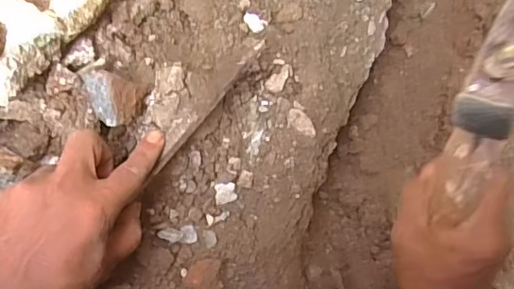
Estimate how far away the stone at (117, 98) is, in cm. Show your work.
Opposite edges: (86, 92), (144, 92)
Physical size ≈ 4.3 cm
Size in pixels = 144 - 86 = 58 px
Focal length ≈ 530 px
Depth = focal length · physical size / size in pixels = 530 · 4.3 / 58 = 39.3 cm
